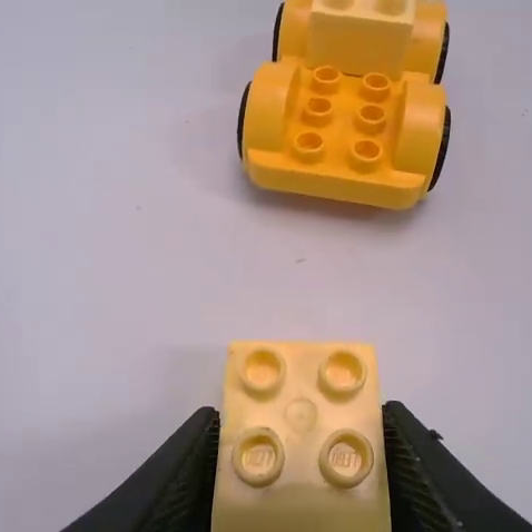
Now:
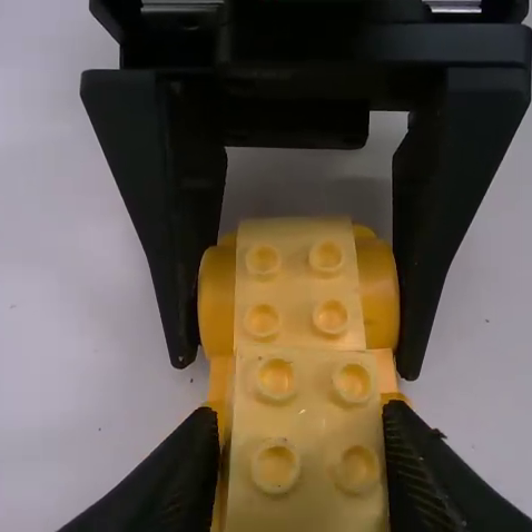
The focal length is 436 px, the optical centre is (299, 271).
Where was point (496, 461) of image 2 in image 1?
[519, 194]
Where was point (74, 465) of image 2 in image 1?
[164, 135]
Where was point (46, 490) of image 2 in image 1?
[139, 144]
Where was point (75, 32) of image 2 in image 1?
out of view
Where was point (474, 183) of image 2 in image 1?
moved
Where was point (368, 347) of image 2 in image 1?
moved
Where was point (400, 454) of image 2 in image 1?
on the gripper
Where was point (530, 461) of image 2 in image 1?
out of view
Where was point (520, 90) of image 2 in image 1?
moved
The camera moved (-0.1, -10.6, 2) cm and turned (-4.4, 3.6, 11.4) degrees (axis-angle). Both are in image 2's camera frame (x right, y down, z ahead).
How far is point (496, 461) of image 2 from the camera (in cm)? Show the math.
Match in image 1: (519, 194)
Lens distortion: small
Corrected for the turn = (519, 194) rotated by (4.4, -3.6, -11.4) degrees = (467, 123)
Parallax in y = 123 - 461 = -338 px
Pixels from centre = 123 - 271 = -148 px
Depth = (focal length * move down - pixels from centre * move ahead) / parallax = (436 * (-10.6) - (-148) * 2) / (-338) = (-4621.6 - (-296)) / (-338) = -4325.6 / (-338) = 12.8 cm
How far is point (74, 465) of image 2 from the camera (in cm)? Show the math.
Match in image 1: (164, 135)
Lens distortion: small
Corrected for the turn = (164, 135) rotated by (4.4, -3.6, -11.4) degrees = (100, 128)
Parallax in y = 128 - 465 = -337 px
Pixels from centre = 128 - 271 = -143 px
Depth = (focal length * move down - pixels from centre * move ahead) / parallax = (436 * (-10.6) - (-143) * 2) / (-337) = (-4621.6 - (-286)) / (-337) = -4335.6 / (-337) = 12.9 cm
